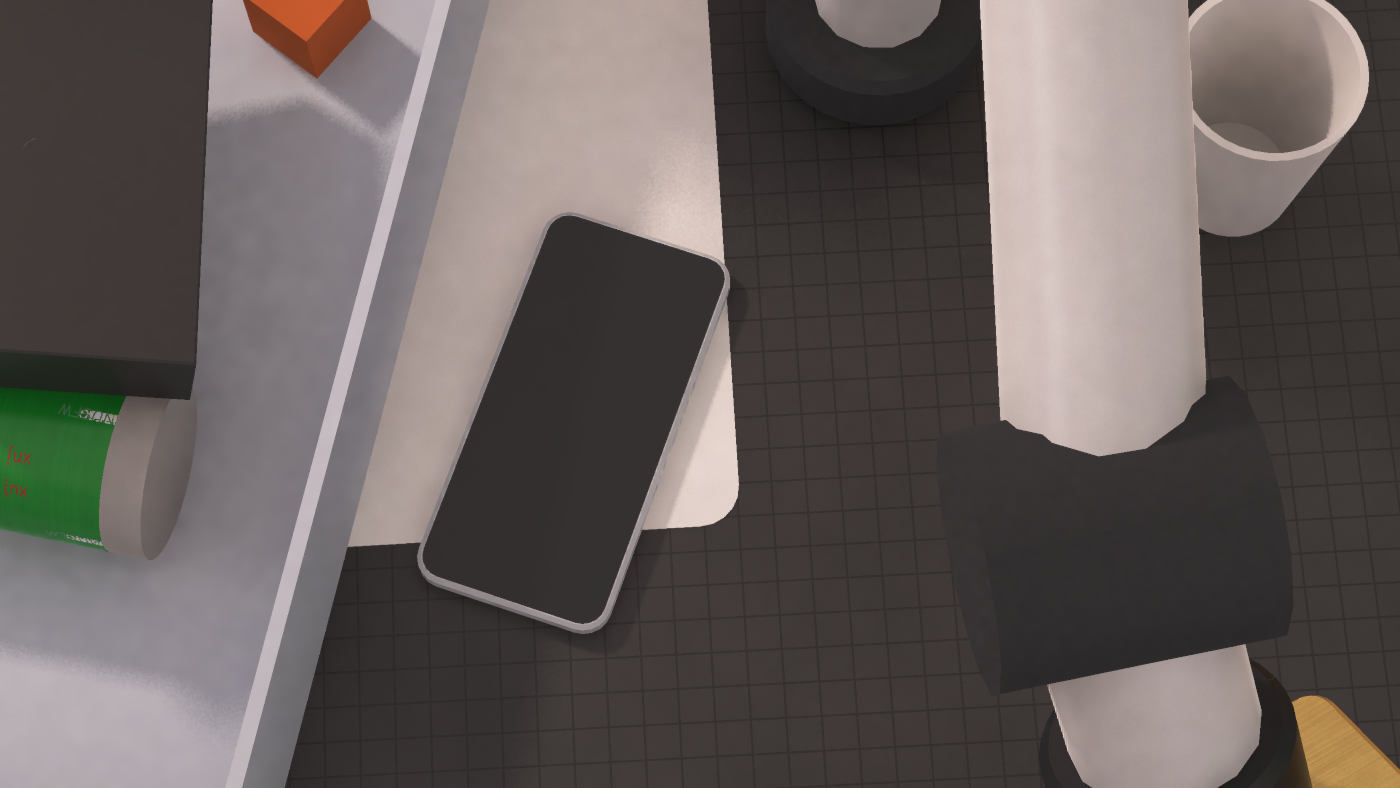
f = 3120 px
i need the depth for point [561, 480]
About 114 cm.

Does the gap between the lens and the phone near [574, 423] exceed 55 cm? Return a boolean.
True

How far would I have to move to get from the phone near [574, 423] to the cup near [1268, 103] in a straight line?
Roughly 29 cm.

